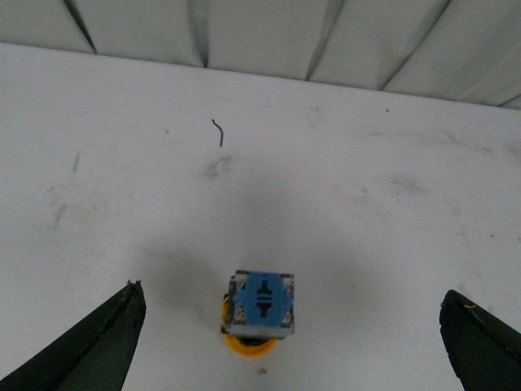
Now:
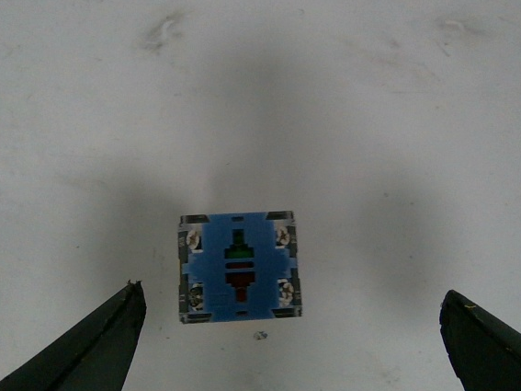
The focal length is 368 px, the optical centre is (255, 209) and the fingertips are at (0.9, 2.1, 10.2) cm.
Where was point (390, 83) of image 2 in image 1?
[360, 214]
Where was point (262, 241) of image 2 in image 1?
[277, 287]
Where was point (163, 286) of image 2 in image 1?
[199, 329]
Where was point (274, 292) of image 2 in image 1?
[281, 314]
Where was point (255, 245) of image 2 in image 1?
[273, 289]
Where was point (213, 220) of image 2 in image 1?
[252, 274]
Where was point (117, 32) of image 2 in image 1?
[189, 164]
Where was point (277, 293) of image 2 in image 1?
[282, 315]
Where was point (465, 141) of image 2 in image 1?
[408, 256]
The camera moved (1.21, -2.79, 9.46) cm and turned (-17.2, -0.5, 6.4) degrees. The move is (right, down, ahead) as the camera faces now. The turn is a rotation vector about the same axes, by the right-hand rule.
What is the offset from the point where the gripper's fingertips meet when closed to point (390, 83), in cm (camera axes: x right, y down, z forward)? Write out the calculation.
In image 1: (360, 214)
Lens distortion: small
Corrected for the turn = (360, 214) rotated by (17.2, 0.5, -6.4) degrees = (362, 88)
Parallax in x = 362 - 390 = -28 px
Pixels from centre = 362 - 255 = 107 px
Depth = (focal length * move right - pixels from centre * move ahead) / parallax = (368 * 1.21 - 107 * 9.46) / (-28) = (445.28 - 1012.22) / (-28) = -566.94 / (-28) = 20.2 cm
Right of the camera = (x - centre x) * depth / focal length = (390 - 255) * 20.2 / 368 = 7.4 cm
Down from the camera = (y - centre y) * depth / focal length = (83 - 209) * 20.2 / 368 = -6.9 cm
From the fingertips = (right, down, depth) - fingertips = (7.4, -6.9, 20.2) - (0.9, 2.1, 10.2) = (6.5, -9.0, 10.0) cm
Between the fingers? no
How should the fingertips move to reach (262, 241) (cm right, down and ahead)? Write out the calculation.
In image 1: (277, 287)
Lens distortion: small
Corrected for the turn = (277, 287) rotated by (17.2, 0.5, -6.4) degrees = (282, 172)
Parallax in y = 172 - 241 = -69 px
Pixels from centre = 172 - 209 = -37 px
Depth = (focal length * move down - pixels from centre * move ahead) / parallax = (368 * (-2.79) - (-37) * 9.46) / (-69) = (-1026.72 - (-350.02)) / (-69) = -676.7 / (-69) = 9.8 cm
Right of the camera = (x - centre x) * depth / focal length = (262 - 255) * 9.8 / 368 = 0.2 cm
Down from the camera = (y - centre y) * depth / focal length = (241 - 209) * 9.8 / 368 = 0.9 cm
From the fingertips = (right, down, depth) - fingertips = (0.2, 0.9, 9.8) - (0.9, 2.1, 10.2) = (-0.7, -1.2, -0.4) cm
Between the fingers? maybe
